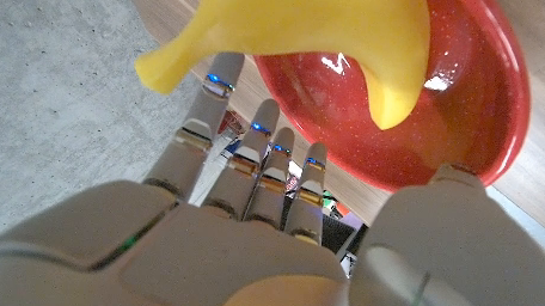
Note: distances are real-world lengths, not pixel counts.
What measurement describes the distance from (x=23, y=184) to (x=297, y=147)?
48.8cm

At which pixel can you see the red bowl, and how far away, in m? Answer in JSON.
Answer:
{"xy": [475, 96], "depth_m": 0.124}

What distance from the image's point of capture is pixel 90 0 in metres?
0.412

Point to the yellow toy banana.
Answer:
(302, 12)

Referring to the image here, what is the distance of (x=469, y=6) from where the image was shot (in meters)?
0.078

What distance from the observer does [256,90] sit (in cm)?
36.0

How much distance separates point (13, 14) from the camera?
14.17 inches

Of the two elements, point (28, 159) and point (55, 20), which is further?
point (28, 159)

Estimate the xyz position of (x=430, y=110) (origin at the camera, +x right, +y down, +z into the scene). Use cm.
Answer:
(10.1, -2.5, 15.6)

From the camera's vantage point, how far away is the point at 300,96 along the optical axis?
21.2 centimetres

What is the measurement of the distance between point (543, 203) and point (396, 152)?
4.15 inches

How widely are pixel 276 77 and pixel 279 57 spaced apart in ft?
0.042

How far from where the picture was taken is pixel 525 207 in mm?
173

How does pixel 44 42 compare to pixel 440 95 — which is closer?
pixel 440 95

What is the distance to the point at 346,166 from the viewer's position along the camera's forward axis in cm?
21.4

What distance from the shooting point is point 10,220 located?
555 millimetres

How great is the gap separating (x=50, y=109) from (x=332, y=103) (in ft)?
1.557

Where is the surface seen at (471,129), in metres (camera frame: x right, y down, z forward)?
(0.106, -0.012, 0.129)

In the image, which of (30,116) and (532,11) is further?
(30,116)
